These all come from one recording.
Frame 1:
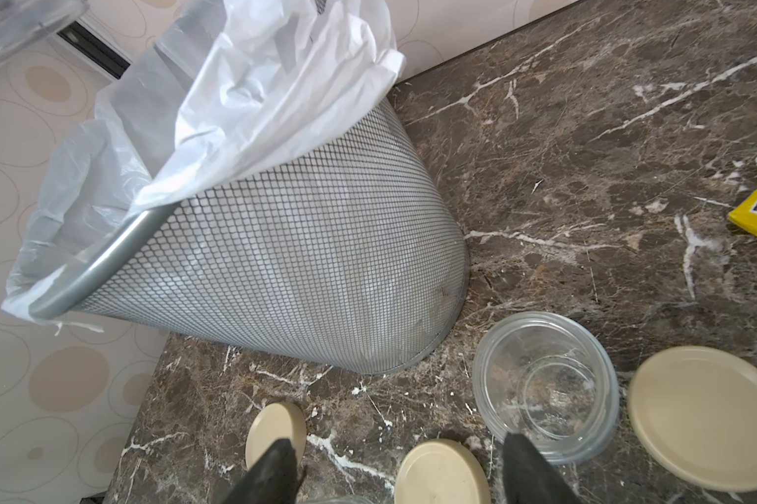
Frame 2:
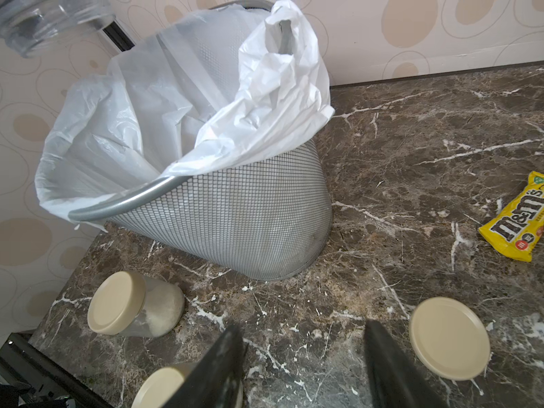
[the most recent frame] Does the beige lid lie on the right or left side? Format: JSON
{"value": "left"}

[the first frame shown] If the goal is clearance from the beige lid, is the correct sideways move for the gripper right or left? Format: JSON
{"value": "left"}

